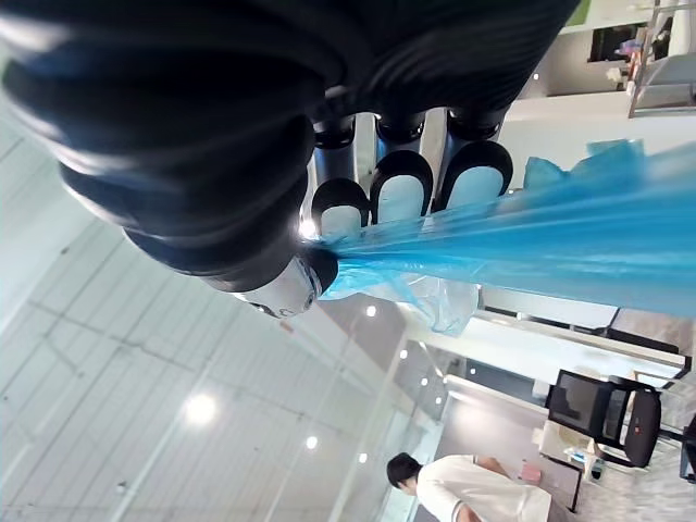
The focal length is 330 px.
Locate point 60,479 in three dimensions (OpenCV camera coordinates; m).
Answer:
(-1.634, 1.190, 1.833)

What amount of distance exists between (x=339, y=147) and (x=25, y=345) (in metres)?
2.326

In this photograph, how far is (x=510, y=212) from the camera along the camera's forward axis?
9.5 centimetres

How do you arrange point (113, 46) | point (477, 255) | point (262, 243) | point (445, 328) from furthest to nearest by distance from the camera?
point (445, 328) → point (477, 255) → point (262, 243) → point (113, 46)

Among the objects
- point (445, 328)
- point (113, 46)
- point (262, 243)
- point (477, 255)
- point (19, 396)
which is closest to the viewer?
point (113, 46)

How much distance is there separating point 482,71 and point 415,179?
0.144 ft

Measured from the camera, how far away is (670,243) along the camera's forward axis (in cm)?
7.5

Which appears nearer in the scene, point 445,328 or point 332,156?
point 332,156

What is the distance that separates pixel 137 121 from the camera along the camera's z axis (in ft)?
0.138

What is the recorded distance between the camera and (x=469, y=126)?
0.092 meters

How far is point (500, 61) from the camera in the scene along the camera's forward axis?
6.2cm

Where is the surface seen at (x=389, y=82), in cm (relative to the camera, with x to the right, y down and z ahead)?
(0.9, -3.6, 6.2)

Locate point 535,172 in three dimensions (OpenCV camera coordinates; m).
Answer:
(0.056, -0.029, 0.095)

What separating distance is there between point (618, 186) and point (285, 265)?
87 mm

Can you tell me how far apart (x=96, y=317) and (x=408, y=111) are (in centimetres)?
240.7

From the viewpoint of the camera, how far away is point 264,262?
8.1cm

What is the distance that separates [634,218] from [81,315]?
2.416m

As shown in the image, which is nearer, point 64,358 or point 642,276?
point 642,276

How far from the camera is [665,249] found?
76 mm

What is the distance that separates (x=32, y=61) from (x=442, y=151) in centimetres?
10.2

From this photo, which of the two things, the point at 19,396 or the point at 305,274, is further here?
the point at 19,396

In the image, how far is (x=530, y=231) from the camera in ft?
0.305

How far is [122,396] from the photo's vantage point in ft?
6.818
